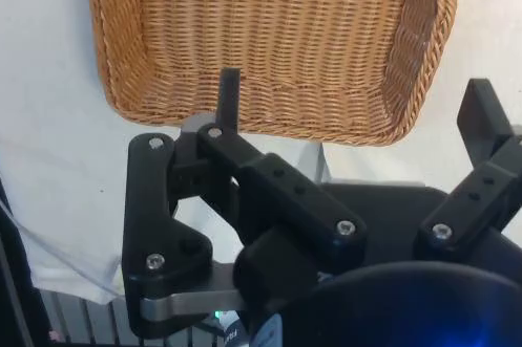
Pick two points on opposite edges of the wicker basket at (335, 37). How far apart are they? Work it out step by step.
Actual size ~ 29.4 cm
Opposite edges: (93, 22), (439, 57)
Size in pixels = sqrt((439 - 93)**2 + (57 - 22)**2) = 348 px
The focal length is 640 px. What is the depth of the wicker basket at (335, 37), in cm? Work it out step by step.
Depth = focal length * actual size / size in pixels = 640 * 29.4 / 348 = 54.1 cm
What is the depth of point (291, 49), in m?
0.611
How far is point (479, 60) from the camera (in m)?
0.624
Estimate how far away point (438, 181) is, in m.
0.744
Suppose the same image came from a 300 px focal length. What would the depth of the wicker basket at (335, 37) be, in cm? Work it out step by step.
Depth = focal length * actual size / size in pixels = 300 * 29.4 / 348 = 25.3 cm
